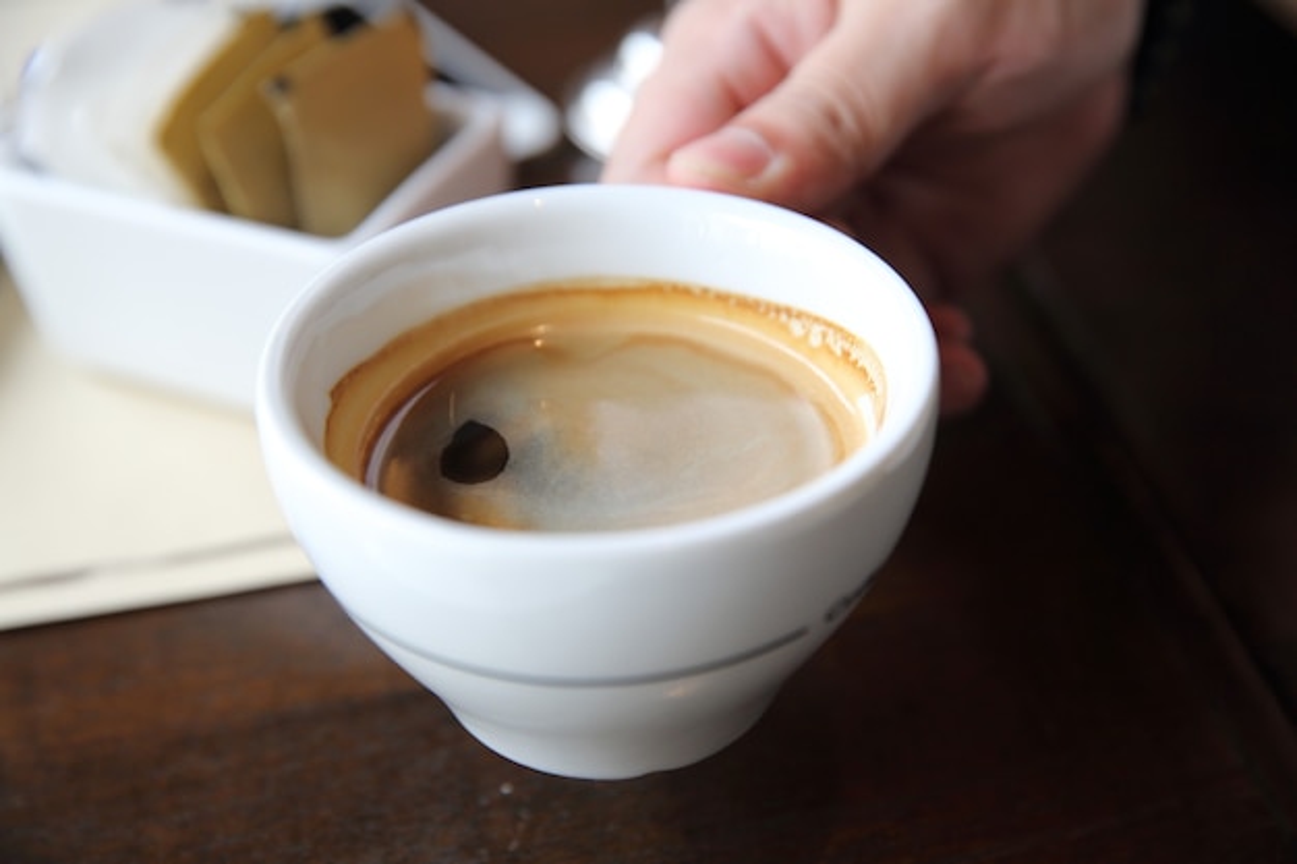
A grasp on the white coffee cup near 599,597 requires a jaw opening of about 0.082 m.
As the crow flies, the cup rim near 715,525 to the cup base near 614,746 is 0.052 m.
Physically, the cup base is about 0.041 m in length.
A ruler laid along the cup rim would read about 0.086 m.
